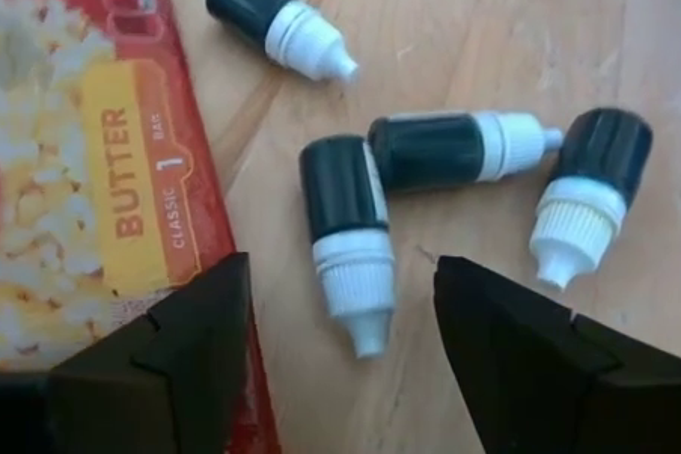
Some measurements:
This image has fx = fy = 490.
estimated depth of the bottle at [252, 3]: 13 cm
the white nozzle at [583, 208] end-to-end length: 2 cm
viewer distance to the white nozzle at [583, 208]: 10 cm
